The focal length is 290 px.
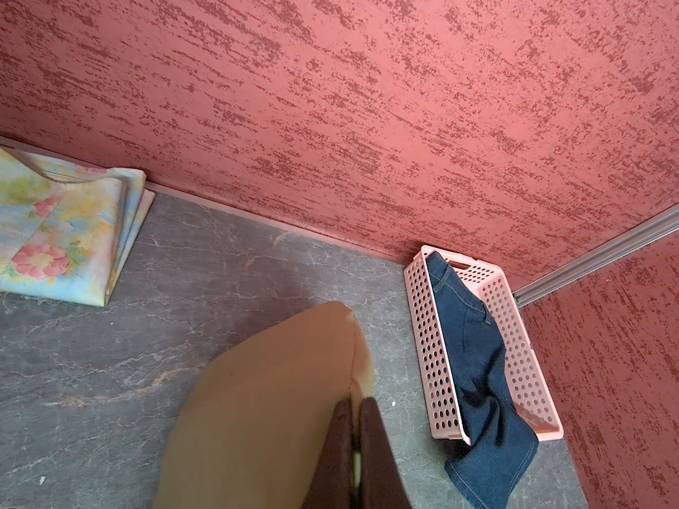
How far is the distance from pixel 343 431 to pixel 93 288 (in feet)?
1.391

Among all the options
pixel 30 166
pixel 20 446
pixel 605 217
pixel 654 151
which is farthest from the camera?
pixel 605 217

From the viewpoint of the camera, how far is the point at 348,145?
45.0 cm

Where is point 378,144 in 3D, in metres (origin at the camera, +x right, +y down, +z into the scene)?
(0.062, -0.162, 0.446)

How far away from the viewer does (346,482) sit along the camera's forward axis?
6.4 centimetres

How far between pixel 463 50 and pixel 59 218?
21.75 inches

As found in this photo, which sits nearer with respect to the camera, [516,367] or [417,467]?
[417,467]

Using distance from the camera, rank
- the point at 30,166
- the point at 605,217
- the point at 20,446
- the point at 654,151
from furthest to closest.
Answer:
the point at 605,217 → the point at 654,151 → the point at 30,166 → the point at 20,446

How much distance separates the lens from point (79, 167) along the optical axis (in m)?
0.455

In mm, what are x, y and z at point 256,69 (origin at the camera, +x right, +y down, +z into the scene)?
(-104, -220, 368)

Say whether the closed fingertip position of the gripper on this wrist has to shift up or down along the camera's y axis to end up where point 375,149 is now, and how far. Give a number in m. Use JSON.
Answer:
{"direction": "up", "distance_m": 0.206}

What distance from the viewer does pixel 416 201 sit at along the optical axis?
1.771 ft

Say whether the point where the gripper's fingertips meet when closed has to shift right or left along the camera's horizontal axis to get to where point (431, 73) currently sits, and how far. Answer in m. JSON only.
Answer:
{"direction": "right", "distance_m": 0.115}

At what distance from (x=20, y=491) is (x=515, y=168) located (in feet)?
2.363

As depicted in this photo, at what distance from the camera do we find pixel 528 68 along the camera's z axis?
1.149 feet

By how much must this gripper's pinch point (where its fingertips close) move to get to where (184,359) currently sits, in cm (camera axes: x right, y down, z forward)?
(-21.0, 8.0, 30.2)

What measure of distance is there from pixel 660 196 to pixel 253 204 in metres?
0.802

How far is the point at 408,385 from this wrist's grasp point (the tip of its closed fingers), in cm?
46.8

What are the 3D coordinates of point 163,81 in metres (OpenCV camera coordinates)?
(-0.229, -0.211, 0.386)

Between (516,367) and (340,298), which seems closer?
(340,298)

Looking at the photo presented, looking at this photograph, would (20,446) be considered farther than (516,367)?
No

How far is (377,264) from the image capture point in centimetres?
63.1

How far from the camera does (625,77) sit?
35.5 cm

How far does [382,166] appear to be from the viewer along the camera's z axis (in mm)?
480

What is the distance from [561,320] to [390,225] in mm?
544

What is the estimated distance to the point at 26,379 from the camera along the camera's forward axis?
1.071 feet

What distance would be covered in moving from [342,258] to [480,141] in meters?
0.319
